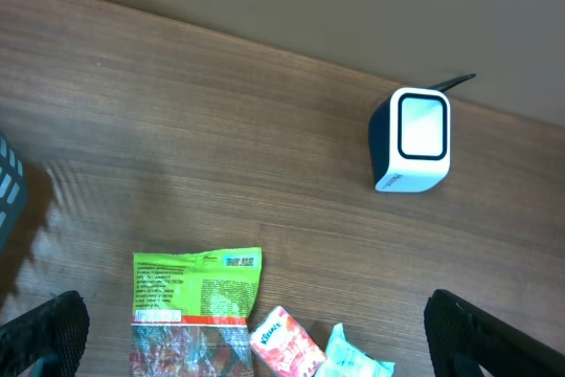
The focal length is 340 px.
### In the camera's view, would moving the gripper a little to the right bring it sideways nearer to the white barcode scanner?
yes

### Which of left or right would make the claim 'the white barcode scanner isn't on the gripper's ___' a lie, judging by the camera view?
right

